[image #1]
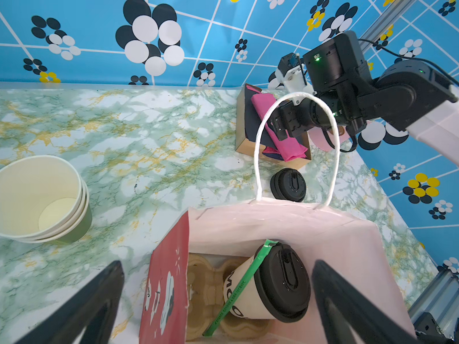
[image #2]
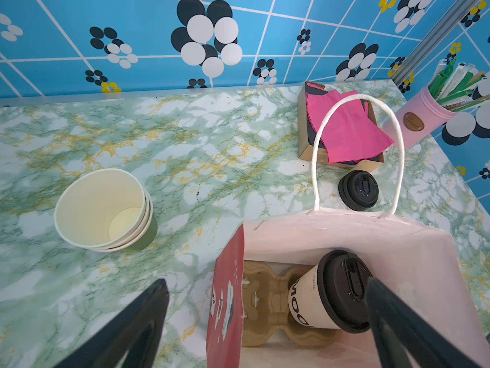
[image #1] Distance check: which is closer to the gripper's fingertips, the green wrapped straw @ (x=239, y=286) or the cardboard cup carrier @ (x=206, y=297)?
green wrapped straw
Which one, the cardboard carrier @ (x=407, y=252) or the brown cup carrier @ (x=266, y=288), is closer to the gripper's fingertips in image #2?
cardboard carrier
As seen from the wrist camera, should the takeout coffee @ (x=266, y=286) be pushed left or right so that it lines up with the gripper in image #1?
left
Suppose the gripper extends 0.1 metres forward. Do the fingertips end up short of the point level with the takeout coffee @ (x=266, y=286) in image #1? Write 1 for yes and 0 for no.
0
